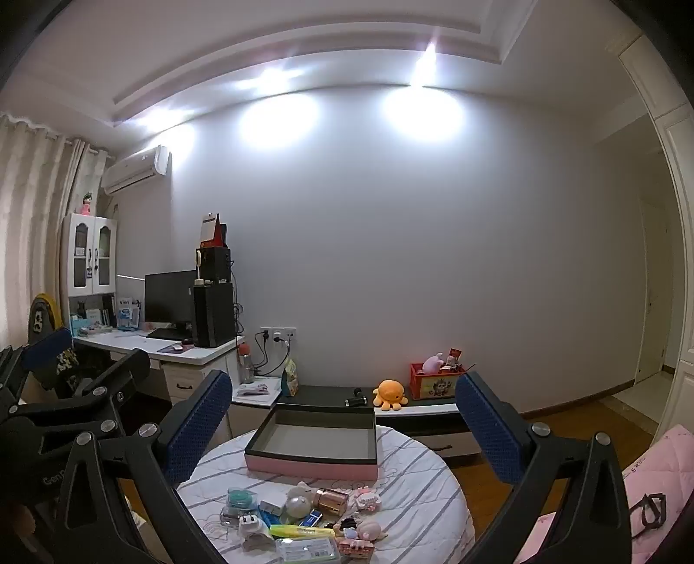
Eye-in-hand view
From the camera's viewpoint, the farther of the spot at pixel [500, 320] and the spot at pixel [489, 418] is the spot at pixel [500, 320].
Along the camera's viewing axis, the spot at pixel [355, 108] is 1.5 metres out.
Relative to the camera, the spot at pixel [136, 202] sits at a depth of 1.8 metres.
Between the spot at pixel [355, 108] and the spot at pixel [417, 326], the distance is 1.5 metres.
